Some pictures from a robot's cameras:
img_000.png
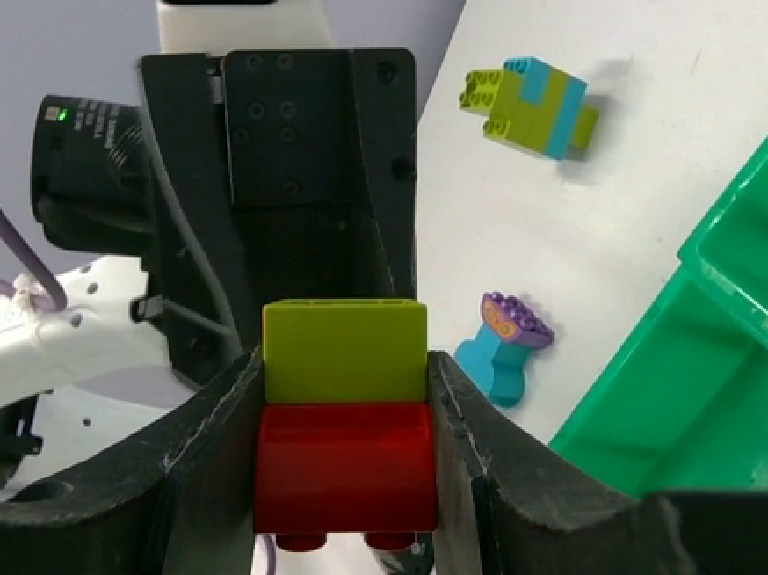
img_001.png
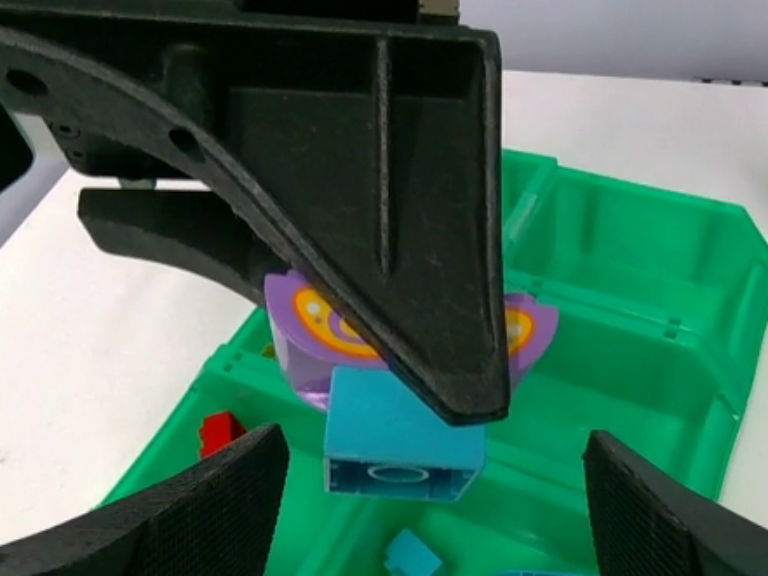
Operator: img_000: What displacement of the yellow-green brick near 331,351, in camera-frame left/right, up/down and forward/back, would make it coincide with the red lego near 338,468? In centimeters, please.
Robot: right by 0.2 / down by 1.9 / back by 1.4
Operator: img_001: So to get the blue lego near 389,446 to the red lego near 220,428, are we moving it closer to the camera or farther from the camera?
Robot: farther
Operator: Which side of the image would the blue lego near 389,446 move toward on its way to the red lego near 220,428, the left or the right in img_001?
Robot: left
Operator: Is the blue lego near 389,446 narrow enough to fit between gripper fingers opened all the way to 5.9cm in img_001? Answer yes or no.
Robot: Yes
